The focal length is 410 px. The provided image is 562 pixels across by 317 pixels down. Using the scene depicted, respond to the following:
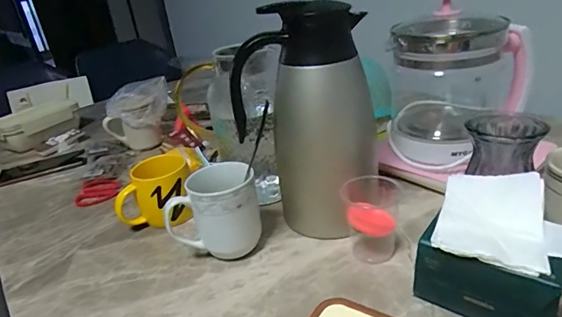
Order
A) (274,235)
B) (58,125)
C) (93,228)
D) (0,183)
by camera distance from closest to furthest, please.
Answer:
(274,235) < (93,228) < (0,183) < (58,125)

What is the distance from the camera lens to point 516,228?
0.38 meters

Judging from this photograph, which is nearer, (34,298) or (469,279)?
(469,279)

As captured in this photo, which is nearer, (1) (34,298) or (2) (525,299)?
(2) (525,299)

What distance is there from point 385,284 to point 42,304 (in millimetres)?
392

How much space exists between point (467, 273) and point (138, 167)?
447 millimetres

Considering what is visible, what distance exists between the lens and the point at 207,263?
1.665 ft

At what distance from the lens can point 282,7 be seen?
0.46 m

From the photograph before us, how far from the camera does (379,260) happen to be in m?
0.48

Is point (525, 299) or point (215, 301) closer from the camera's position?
point (525, 299)

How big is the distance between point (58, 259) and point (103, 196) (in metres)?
0.15

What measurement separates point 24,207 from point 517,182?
720 mm

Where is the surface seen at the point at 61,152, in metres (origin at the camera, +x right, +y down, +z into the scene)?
(-0.474, -0.013, 0.888)

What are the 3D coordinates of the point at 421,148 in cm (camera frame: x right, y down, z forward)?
(20.8, -1.5, 60.7)

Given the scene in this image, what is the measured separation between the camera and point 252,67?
1.802 ft

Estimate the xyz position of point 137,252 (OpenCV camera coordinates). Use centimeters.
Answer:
(-19.0, 12.5, 54.5)

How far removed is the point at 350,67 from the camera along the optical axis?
1.546 ft

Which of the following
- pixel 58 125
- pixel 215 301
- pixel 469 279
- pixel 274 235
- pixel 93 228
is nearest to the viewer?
pixel 469 279

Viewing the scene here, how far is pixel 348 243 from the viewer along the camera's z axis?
0.51m

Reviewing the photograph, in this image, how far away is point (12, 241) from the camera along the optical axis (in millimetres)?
593

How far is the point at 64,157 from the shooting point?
2.775ft

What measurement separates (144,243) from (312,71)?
1.066 ft

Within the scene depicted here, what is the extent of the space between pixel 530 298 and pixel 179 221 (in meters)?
0.43
